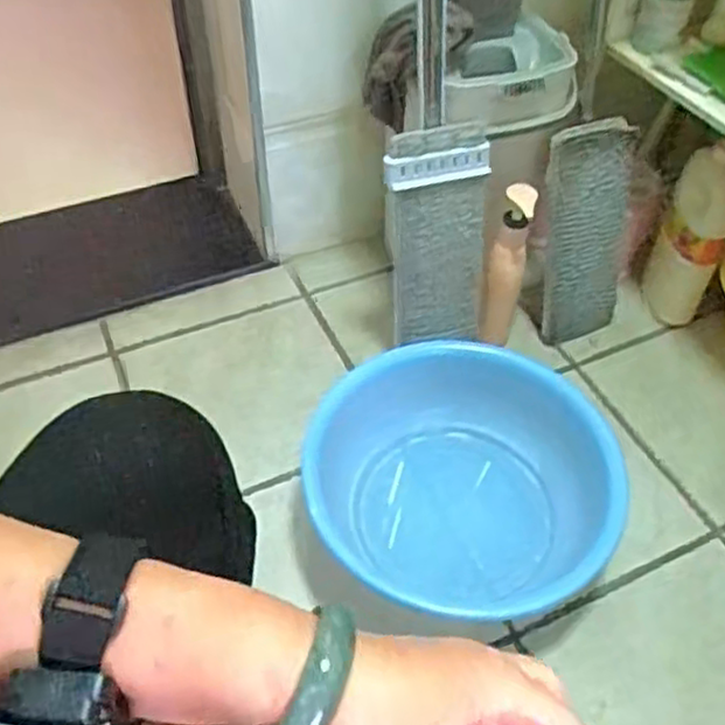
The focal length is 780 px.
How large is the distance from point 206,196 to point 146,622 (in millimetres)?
1185

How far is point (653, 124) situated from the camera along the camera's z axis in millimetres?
1301

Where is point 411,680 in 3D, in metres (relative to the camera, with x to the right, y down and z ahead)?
(0.019, 0.120, 0.299)

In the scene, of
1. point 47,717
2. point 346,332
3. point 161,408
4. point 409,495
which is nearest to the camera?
point 47,717

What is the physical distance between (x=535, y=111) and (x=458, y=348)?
324mm

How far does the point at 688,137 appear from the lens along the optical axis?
139.4cm

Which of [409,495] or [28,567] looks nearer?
[28,567]

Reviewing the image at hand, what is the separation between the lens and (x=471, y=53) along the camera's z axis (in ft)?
3.381

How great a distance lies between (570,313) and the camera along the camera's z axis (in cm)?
117.1

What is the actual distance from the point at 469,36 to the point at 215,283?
0.542m

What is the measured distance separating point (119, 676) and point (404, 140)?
75.4 cm

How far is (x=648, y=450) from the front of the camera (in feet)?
3.452

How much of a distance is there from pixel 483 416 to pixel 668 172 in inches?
25.31

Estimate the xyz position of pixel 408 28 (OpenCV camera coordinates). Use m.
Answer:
(0.056, -0.408, 0.935)

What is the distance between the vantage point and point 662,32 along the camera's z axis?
1.014m

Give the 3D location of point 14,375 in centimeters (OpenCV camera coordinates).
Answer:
(-47.8, 1.7, 108.6)

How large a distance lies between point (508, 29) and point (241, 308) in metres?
0.553

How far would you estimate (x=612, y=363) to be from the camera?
1.147 meters

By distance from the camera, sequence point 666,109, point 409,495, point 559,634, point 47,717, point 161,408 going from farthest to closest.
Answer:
point 666,109, point 409,495, point 559,634, point 161,408, point 47,717

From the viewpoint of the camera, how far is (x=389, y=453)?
102.7 cm

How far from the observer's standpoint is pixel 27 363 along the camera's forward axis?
1093 mm

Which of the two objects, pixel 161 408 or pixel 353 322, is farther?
pixel 353 322
